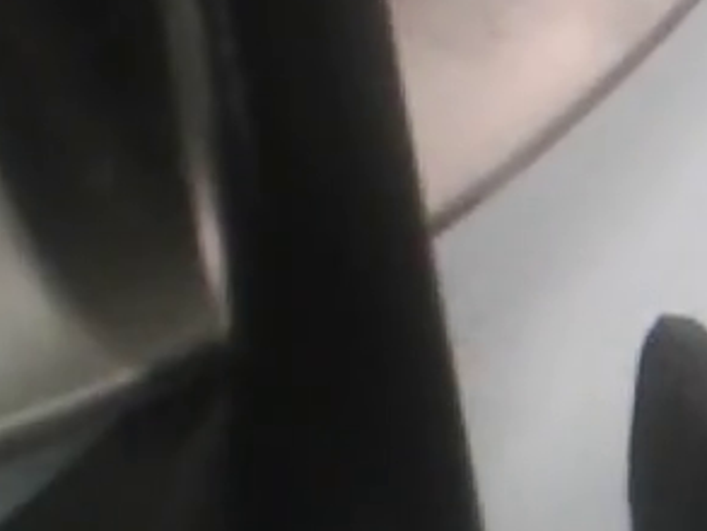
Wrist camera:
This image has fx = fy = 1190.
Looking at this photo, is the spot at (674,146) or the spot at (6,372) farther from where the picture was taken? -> spot at (674,146)
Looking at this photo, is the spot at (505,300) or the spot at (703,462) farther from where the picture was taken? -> spot at (505,300)
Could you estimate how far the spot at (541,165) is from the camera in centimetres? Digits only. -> 13.1
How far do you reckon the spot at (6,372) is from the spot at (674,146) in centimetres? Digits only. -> 8.3
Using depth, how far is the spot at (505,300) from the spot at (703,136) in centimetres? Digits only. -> 3.6
